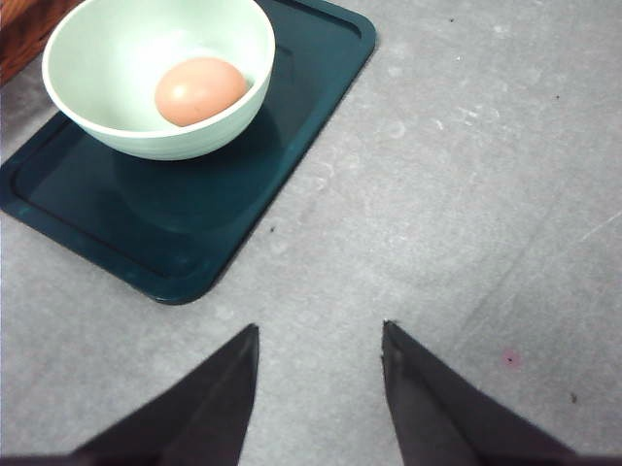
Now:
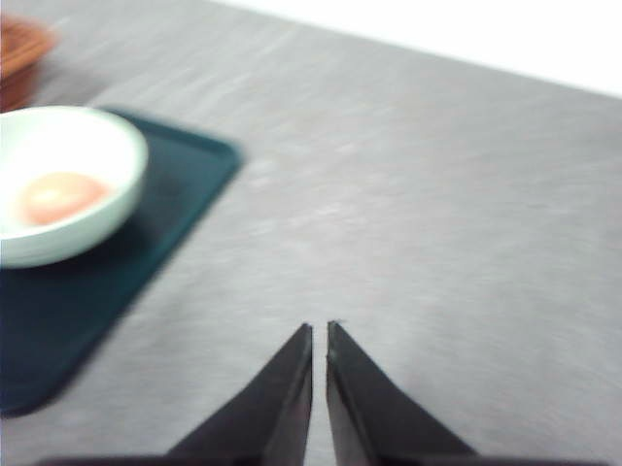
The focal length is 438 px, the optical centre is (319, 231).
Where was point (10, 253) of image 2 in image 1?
[162, 150]
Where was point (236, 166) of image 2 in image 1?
[376, 47]
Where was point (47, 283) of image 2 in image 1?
[190, 175]
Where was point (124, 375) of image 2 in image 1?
[268, 276]
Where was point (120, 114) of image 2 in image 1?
out of view
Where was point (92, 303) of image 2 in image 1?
[234, 200]
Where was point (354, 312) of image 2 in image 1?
[493, 238]
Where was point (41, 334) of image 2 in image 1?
[190, 227]
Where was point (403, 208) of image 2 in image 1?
[563, 116]
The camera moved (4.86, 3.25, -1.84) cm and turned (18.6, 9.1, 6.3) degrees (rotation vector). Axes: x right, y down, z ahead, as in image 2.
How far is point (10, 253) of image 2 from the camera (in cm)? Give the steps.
In image 1: (162, 150)
Lens distortion: small
Corrected for the turn = (162, 150) rotated by (-18.6, -9.1, -6.3) degrees = (77, 316)
Disparity in x = 77 - 10 = 67 px
Pixels from centre = 77 - 319 = -242 px
Depth = (focal length * move right - pixels from centre * move ahead) / disparity = (438 * 4.86 - (-242) * (-1.84)) / 67 = (2128.68 - 445.28) / 67 = 1683.4 / 67 = 25.1 cm
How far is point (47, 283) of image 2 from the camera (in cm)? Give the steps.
In image 1: (190, 175)
Lens distortion: small
Corrected for the turn = (190, 175) rotated by (-18.6, -9.1, -6.3) degrees = (109, 340)
Disparity in x = 109 - 47 = 62 px
Pixels from centre = 109 - 319 = -210 px
Depth = (focal length * move right - pixels from centre * move ahead) / disparity = (438 * 4.86 - (-210) * (-1.84)) / 62 = (2128.68 - 386.4) / 62 = 1742.28 / 62 = 28.1 cm
